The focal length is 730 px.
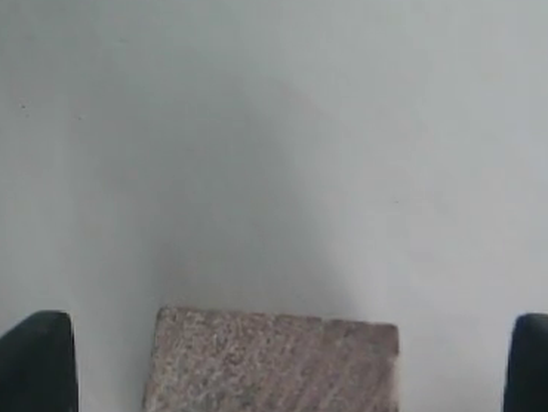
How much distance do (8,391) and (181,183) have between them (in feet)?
0.401

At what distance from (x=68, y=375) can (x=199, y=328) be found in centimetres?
3.3

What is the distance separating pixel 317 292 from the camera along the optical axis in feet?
0.642

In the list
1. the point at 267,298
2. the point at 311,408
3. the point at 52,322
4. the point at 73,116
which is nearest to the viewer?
the point at 52,322

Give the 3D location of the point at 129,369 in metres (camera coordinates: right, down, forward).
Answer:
(-0.037, 0.042, 0.193)

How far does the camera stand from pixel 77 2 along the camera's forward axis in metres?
0.240

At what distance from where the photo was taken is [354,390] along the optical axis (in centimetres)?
13.4

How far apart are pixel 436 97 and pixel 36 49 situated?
12.7cm

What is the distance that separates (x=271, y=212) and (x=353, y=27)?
2.61 inches

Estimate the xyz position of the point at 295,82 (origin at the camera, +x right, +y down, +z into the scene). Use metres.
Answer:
(0.007, -0.038, 0.221)

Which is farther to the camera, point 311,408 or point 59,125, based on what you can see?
point 59,125

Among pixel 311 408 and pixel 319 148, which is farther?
pixel 319 148

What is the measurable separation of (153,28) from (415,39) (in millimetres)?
83

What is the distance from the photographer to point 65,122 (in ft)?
0.733

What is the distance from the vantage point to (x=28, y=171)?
0.717 feet

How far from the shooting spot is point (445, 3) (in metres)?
0.226

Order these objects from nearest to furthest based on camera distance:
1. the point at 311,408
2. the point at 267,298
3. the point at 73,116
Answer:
the point at 311,408 → the point at 267,298 → the point at 73,116

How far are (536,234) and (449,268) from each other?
2.5 centimetres

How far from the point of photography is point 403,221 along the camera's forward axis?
0.659 feet

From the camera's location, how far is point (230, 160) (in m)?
0.213

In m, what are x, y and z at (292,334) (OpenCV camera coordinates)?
(0.004, 0.024, 0.140)

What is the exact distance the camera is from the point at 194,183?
0.212m

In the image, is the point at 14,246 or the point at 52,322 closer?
the point at 52,322
